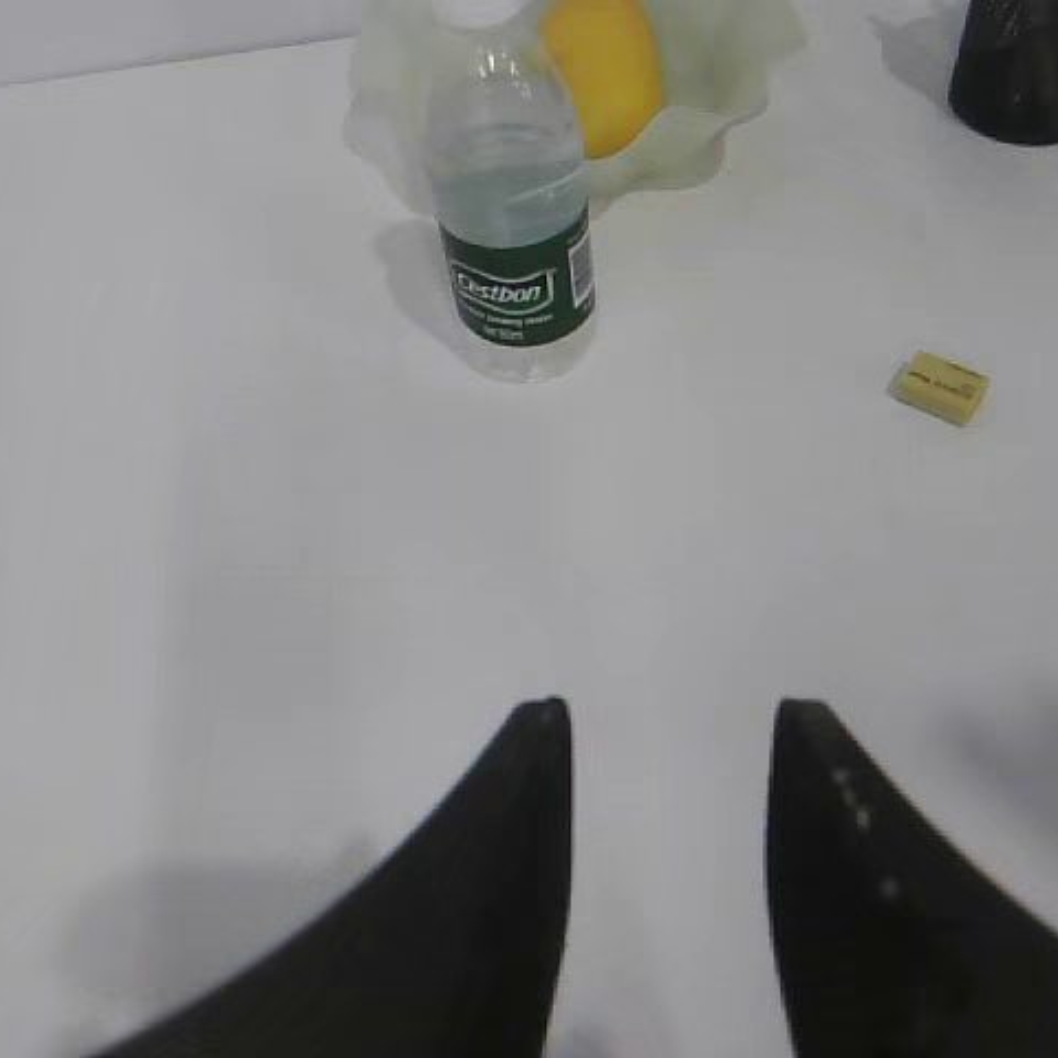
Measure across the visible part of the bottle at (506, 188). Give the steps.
Real size ≈ 5.6 cm
Opposite edges: (432, 195), (583, 182)
Size in the image = √((583 − 432)² + (195 − 182)²) = 152 px
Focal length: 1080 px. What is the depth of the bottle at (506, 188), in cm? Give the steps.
Depth = focal length × real size / size in the image = 1080 × 5.6 / 152 = 39.8 cm
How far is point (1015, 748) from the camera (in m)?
0.365
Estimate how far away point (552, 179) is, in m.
0.394
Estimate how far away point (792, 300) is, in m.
0.494
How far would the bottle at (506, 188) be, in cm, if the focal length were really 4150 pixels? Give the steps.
Depth = focal length × real size / size in the image = 4150 × 5.6 / 152 = 152.9 cm
